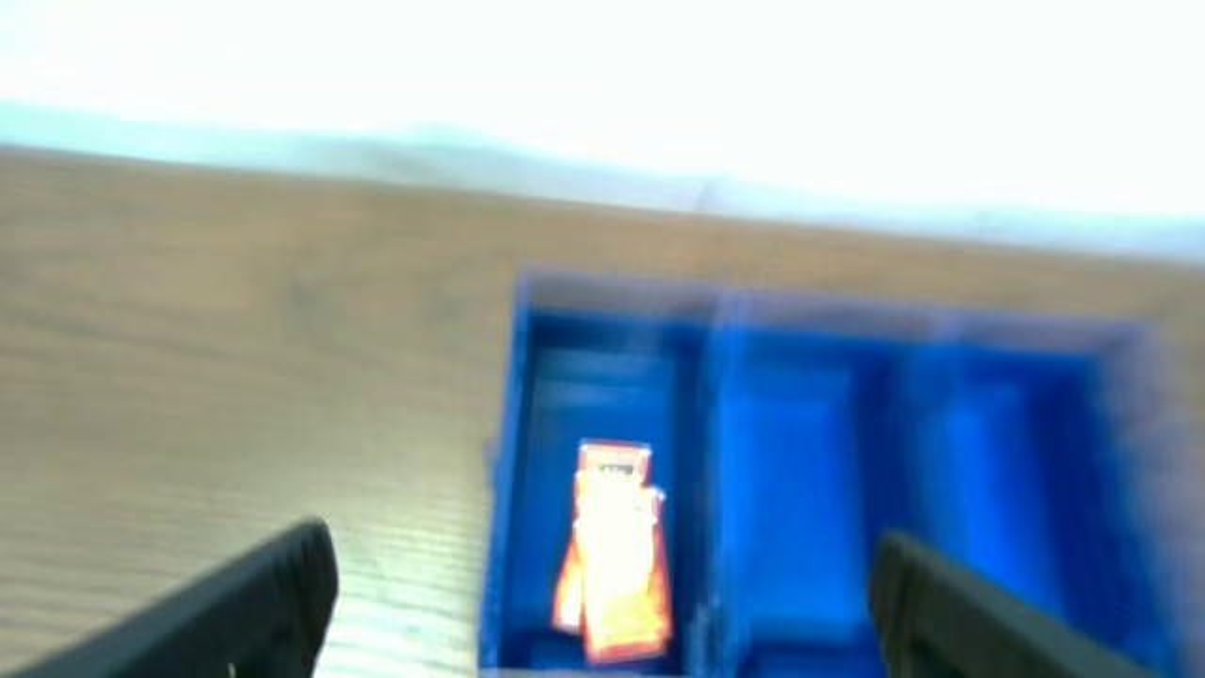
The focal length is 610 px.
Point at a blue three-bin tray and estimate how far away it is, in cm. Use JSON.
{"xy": [842, 417], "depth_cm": 35.5}
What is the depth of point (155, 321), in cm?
34.0
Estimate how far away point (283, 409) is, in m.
0.328
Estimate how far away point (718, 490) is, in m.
0.250
